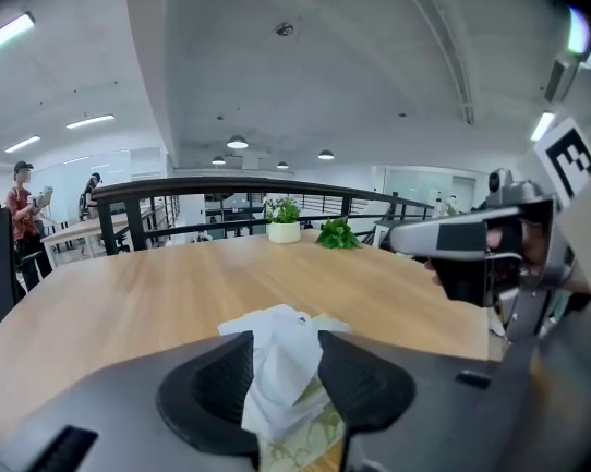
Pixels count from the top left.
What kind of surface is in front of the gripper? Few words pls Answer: A light wood tabletop
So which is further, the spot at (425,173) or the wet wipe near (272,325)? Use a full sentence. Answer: In terms of distance to the camera, between the spot at (425,173) and the wet wipe near (272,325) the larger belongs to the spot at (425,173).
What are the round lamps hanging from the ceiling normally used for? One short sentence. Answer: They light up the room.
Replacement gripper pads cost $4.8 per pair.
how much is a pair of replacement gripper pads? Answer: $4.8 per pair
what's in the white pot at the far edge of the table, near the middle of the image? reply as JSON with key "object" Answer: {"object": "green plant"}
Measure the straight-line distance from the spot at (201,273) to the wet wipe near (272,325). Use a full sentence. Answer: From the spot at (201,273) to the wet wipe near (272,325) it is 0.28 m.
